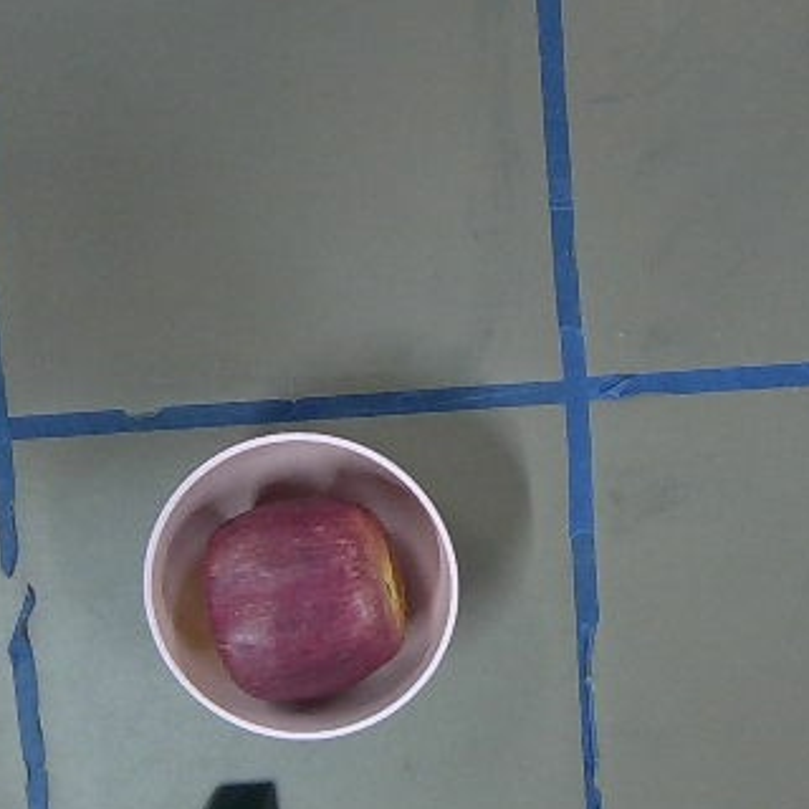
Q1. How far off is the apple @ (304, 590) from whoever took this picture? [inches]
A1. 17.3 in

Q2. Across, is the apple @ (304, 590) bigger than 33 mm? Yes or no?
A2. yes

